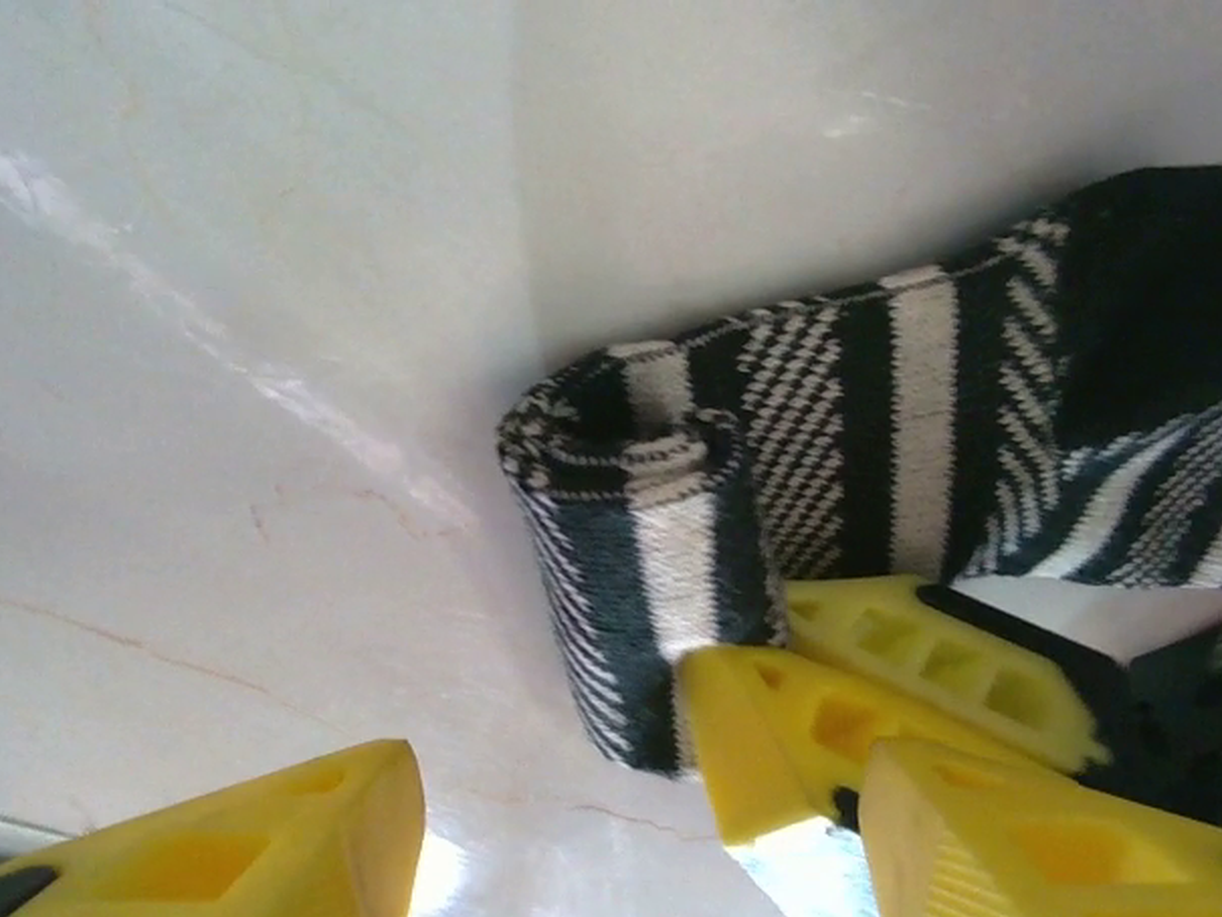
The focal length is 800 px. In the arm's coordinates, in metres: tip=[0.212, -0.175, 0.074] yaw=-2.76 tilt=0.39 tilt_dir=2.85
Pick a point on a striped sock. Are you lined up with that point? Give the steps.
Striped sock: at (647, 505)
Where the gripper would land: (574, 600)
Offset right in the picture ≈ 0.010 m
Offset up in the picture ≈ 0.017 m
Picture right, in the arm's axes = (cos(yaw), sin(yaw)) = (cos(-2.76), sin(-2.76)) = (-0.928, -0.372)
Picture up, in the arm's axes = (-sin(yaw), cos(yaw)) = (0.372, -0.928)
Move = offset right × picture right + offset up × picture up = 0.010 × (-0.928, -0.372) + 0.017 × (0.372, -0.928) = (-0.003, -0.019) m
Target = tip + move = (0.212, -0.175) + (-0.003, -0.019) = (0.209, -0.194) m
Distance to move = √((-0.003)² + (-0.019)²) = 0.019 m
Lined up (within 0.02 m)? 0.019 < 0.02, so yes
